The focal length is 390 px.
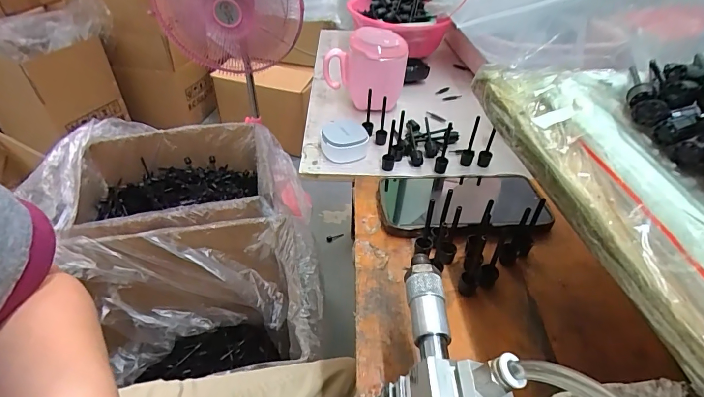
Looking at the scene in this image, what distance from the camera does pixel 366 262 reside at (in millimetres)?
345

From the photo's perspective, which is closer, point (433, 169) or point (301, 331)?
point (433, 169)

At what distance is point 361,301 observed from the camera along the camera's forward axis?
0.315 metres

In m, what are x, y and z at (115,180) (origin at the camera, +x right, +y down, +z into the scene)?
(-0.626, -0.049, 1.025)

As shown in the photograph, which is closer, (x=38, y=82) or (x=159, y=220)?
(x=159, y=220)

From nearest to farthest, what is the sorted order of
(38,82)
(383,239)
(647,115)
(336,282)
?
(647,115) < (383,239) < (336,282) < (38,82)

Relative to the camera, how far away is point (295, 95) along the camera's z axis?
1.443 meters

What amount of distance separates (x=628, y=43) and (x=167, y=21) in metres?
0.916

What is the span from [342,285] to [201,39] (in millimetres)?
838

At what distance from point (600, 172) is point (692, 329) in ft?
0.291

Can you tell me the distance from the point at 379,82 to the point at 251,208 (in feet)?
1.401

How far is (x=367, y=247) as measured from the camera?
35.8 centimetres

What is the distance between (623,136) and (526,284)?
0.161 meters

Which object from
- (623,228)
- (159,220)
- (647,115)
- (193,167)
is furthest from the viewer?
(193,167)

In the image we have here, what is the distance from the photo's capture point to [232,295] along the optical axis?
82.1 cm

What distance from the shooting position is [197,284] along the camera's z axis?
31.13 inches

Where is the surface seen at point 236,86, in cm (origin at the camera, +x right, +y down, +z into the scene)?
(-46.8, -45.1, 156.5)

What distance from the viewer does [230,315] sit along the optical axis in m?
0.869

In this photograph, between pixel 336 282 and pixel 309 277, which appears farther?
pixel 336 282

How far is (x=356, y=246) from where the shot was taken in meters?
0.358

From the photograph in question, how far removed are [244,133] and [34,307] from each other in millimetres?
791

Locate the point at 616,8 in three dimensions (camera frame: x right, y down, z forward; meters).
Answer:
(0.355, -0.255, 0.520)

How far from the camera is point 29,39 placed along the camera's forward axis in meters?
1.541
